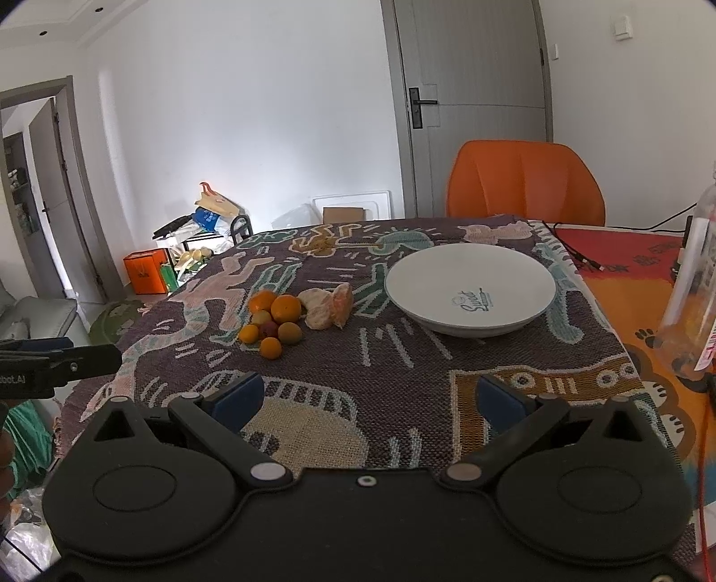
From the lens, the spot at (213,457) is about 0.06 metres away.
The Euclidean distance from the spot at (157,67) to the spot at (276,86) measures 1.02 metres.
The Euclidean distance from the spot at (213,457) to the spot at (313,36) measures 2.07 metres.
